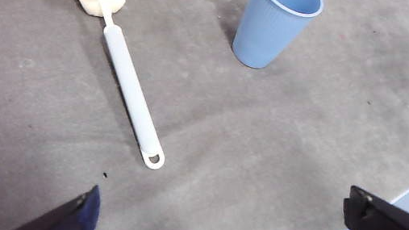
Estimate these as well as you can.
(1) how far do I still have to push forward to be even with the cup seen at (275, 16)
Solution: 30.3 cm.
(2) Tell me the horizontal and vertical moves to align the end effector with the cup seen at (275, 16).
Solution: Right: 5.6 cm and up: 4.3 cm.
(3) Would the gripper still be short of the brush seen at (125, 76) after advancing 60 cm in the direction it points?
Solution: No.
